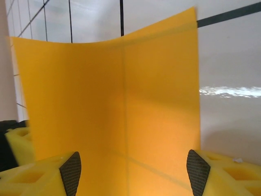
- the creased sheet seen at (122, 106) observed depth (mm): 141
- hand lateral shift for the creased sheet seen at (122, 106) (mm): left: 9
